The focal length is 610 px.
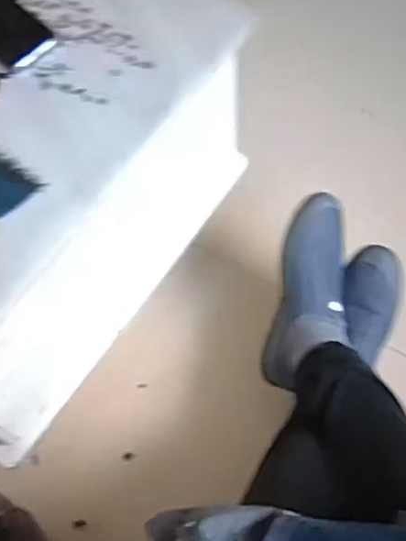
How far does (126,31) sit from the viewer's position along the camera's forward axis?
2.476 feet

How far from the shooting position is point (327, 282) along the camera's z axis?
0.821 meters

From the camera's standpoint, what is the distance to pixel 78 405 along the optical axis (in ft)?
3.042

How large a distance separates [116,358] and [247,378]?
0.676ft

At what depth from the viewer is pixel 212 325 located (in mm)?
961

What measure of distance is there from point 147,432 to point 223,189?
397 millimetres

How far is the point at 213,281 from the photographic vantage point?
95.9cm

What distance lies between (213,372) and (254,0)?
102.6 centimetres

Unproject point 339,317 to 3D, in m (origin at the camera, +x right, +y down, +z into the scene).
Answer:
(0.181, 0.062, 0.809)

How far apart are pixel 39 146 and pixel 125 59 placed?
156mm

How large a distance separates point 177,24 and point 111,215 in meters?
0.250

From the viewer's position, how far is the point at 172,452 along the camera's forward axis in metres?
0.936

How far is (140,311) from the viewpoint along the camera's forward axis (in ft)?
3.155

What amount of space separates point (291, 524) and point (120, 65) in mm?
546

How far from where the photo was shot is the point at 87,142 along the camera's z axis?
26.90 inches

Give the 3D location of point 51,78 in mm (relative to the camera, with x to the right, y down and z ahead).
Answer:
(-180, -229, 729)

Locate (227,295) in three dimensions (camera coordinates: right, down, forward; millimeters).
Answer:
(39, 39, 955)

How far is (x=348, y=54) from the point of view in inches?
59.33
